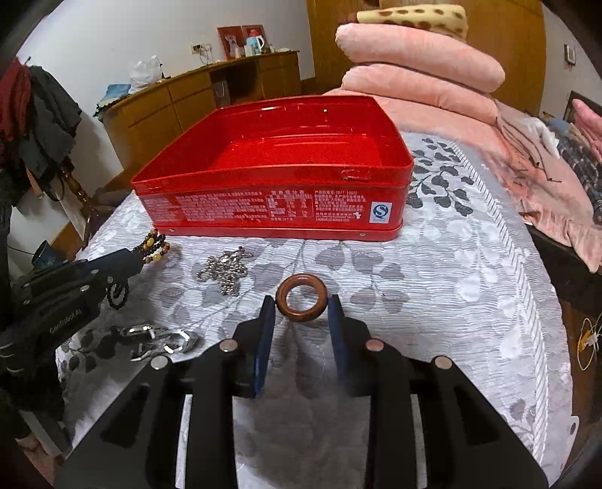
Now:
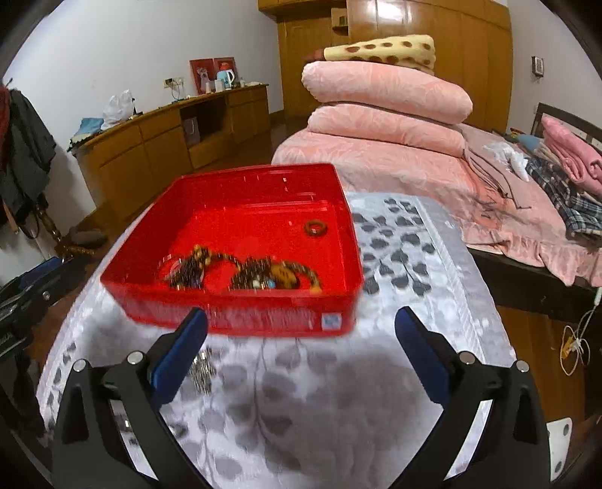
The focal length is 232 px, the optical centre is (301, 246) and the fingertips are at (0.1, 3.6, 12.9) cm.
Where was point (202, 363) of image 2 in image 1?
[232, 263]
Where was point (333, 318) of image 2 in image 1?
[382, 208]
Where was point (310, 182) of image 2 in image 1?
[351, 114]
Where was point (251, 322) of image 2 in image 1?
[294, 210]
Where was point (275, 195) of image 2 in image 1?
[316, 127]
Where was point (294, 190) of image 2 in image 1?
[335, 122]
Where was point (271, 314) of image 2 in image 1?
[317, 196]
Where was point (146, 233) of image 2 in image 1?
[180, 152]
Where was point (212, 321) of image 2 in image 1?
[250, 214]
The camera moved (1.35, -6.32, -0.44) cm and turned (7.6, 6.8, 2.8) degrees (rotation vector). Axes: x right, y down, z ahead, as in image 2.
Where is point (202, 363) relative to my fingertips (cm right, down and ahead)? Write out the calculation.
In image 1: (232, 263)
Lens distortion: too large to triangulate
Estimated depth ~ 17.2 cm
Right of the camera ~ -8.8 cm
Down from the camera ~ 10.3 cm
Offset = (right, down, depth) - fingertips = (-8.8, 10.3, 17.2) - (0.1, 3.6, 12.9) = (-8.9, 6.7, 4.3) cm
Between the fingers? no
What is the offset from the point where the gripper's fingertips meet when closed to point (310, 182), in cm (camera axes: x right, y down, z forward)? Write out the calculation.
In image 1: (351, 114)
Lens distortion: too large to triangulate
Estimated depth ~ 33.3 cm
Right of the camera ~ 1.3 cm
Down from the camera ~ -9.5 cm
Offset = (right, down, depth) - fingertips = (1.3, -9.5, 33.3) - (0.1, 3.6, 12.9) = (1.2, -13.1, 20.4) cm
Between the fingers? no
